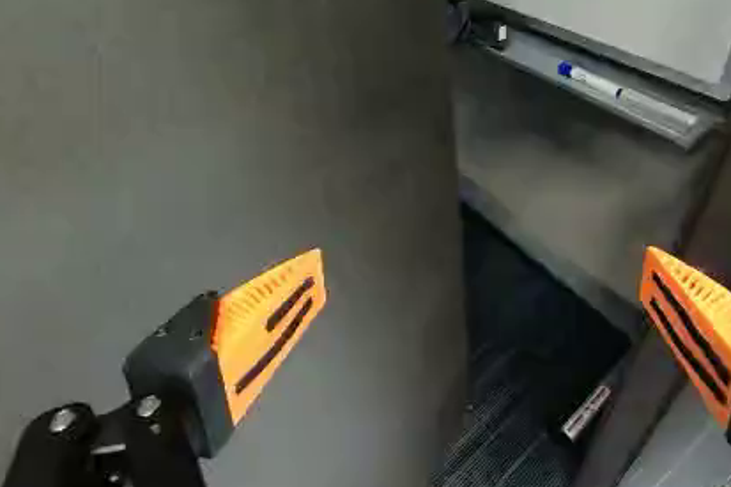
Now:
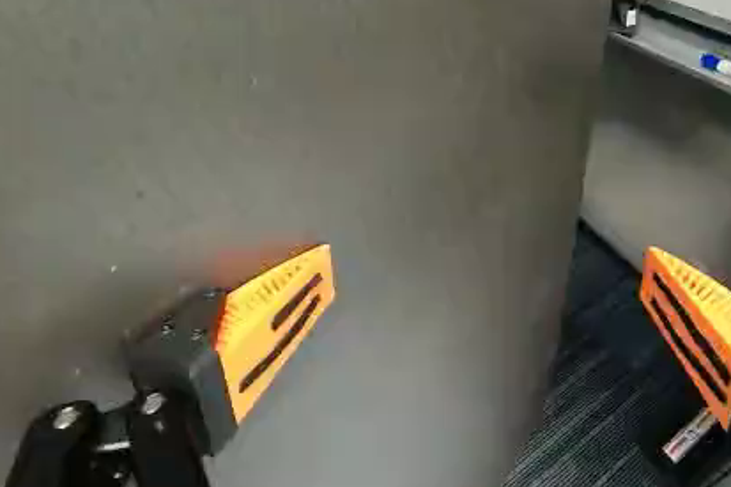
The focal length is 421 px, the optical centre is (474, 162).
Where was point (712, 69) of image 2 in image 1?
[566, 76]
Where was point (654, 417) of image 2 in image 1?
[555, 401]
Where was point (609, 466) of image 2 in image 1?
[519, 453]
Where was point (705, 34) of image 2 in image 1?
[560, 45]
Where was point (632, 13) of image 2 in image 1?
[503, 28]
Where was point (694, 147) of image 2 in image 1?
[575, 147]
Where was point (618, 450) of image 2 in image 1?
[527, 438]
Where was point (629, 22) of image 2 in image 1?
[501, 36]
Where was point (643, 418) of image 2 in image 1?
[547, 405]
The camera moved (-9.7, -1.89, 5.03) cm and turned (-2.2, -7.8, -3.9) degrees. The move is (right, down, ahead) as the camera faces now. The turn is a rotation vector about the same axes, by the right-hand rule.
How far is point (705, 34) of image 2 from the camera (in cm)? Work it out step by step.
In image 1: (560, 45)
Lens distortion: small
With the camera's turn undone = (560, 45) rotated by (2.2, 7.8, 3.9) degrees = (632, 31)
Shift in x = 632 − 705 = -73 px
Pixels from centre = 632 − 474 = 158 px
Depth = (focal length × move right − pixels from centre × move ahead) / shift = (421 × (-9.7) − 158 × 5.03) / (-73) = (-4083.7 − 794.74) / (-73) = -4878.44 / (-73) = 66.8 cm
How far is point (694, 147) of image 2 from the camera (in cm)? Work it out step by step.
In image 1: (575, 147)
Lens distortion: small
With the camera's turn undone = (575, 147) rotated by (2.2, 7.8, 3.9) degrees = (640, 139)
Shift in x = 640 − 694 = -54 px
Pixels from centre = 640 − 474 = 166 px
Depth = (focal length × move right − pixels from centre × move ahead) / shift = (421 × (-9.7) − 166 × 5.03) / (-54) = (-4083.7 − 834.98) / (-54) = -4918.68 / (-54) = 91.1 cm
